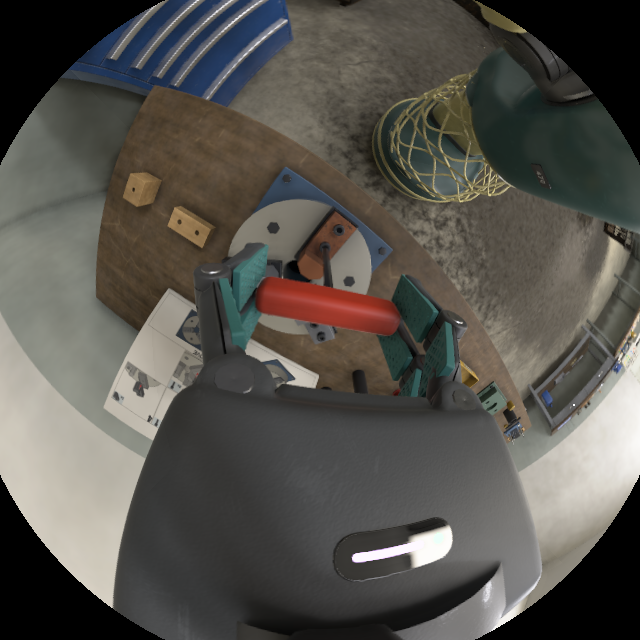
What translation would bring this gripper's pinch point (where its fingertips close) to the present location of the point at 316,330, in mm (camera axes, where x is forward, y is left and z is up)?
(184, 11, -26)

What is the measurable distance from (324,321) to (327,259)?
0.090m

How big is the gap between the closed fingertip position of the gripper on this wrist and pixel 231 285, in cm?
6.0

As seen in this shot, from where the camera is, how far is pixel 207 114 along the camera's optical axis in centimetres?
20.8

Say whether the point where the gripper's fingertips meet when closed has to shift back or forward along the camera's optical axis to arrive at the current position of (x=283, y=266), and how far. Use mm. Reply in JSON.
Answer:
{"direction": "forward", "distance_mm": 163}

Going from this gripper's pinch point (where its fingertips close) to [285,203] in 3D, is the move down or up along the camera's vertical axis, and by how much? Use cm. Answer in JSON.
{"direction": "up", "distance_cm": 13.7}

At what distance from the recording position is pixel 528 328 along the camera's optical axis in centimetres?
146.1

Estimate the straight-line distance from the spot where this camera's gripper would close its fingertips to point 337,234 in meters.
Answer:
0.132

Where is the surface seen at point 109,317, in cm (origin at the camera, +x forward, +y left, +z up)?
(41.2, 61.7, 0.7)

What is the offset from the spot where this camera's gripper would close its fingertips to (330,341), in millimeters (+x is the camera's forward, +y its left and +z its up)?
(347, -18, -59)

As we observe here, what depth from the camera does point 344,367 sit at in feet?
1.712

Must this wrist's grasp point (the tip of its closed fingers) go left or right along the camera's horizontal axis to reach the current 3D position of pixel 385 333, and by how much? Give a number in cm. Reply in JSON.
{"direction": "right", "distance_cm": 3.3}

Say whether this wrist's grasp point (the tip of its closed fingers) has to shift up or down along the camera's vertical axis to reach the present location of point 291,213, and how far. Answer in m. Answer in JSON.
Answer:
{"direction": "up", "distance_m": 0.126}

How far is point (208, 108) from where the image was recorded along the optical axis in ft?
0.660

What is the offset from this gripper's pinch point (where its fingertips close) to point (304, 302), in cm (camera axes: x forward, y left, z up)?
(-1.8, 1.4, -0.2)

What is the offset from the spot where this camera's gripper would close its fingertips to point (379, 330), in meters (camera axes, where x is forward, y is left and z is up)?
(-0.009, -0.029, -0.017)

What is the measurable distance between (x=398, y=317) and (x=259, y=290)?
0.078 metres

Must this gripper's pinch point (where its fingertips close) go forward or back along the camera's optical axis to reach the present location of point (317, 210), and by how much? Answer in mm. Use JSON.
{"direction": "forward", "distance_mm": 120}

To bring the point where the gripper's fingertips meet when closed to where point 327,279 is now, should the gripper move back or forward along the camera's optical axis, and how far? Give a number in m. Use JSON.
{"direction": "forward", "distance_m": 0.021}

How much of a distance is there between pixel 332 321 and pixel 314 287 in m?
0.022
